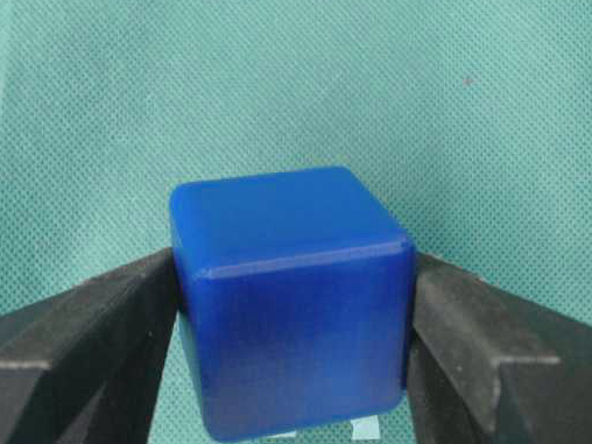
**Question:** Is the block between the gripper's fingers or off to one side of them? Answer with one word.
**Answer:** Between

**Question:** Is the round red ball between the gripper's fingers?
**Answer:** No, it's a blue block

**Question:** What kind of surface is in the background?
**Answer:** A textured green surface

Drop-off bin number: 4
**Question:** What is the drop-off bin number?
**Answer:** Bin 4

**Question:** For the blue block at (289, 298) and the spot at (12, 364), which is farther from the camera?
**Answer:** The blue block at (289, 298)

